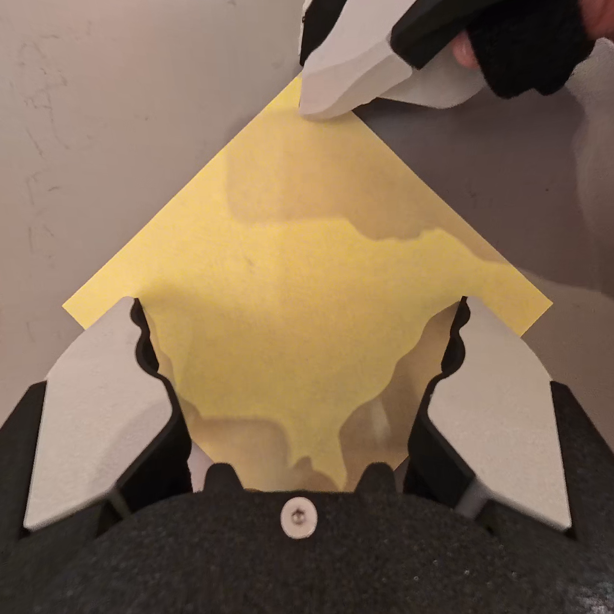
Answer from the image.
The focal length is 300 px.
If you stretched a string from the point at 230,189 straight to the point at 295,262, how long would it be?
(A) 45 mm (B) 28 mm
A
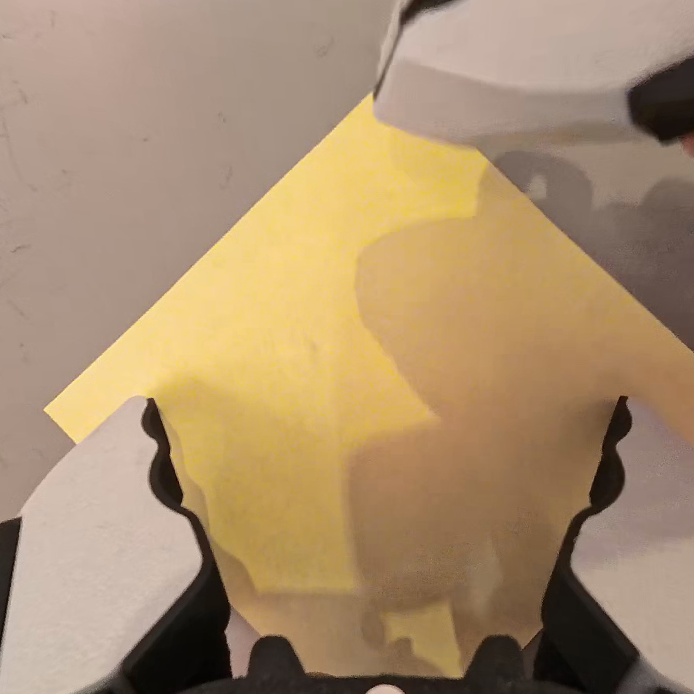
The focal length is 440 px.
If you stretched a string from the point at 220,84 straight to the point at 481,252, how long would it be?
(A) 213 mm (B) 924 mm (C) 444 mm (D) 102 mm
D
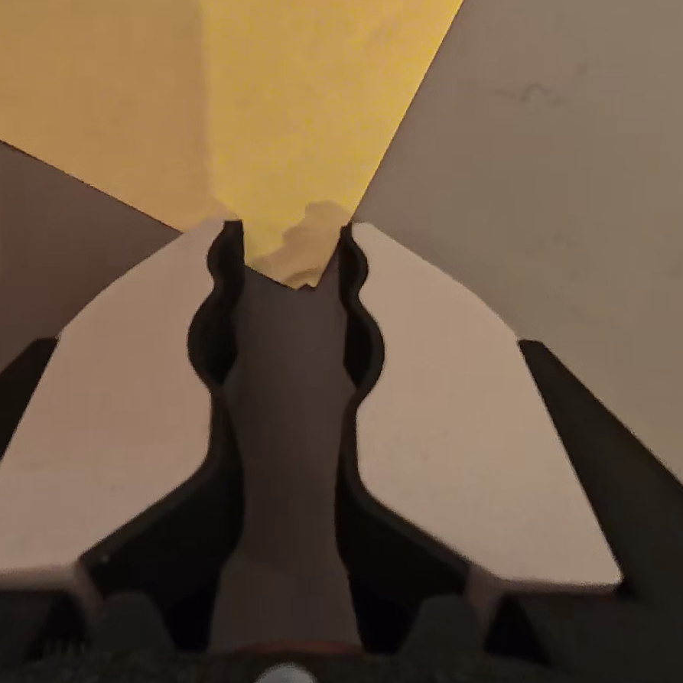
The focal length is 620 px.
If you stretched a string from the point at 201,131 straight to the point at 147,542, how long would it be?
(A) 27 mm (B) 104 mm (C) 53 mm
B
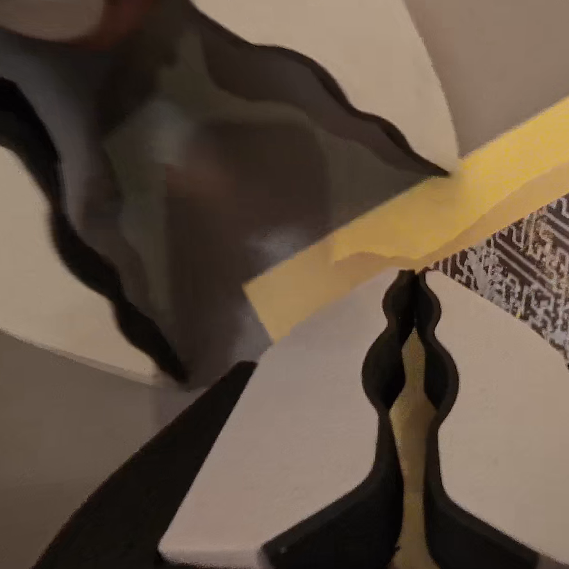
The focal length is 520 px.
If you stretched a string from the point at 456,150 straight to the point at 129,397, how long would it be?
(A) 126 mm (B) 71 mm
A
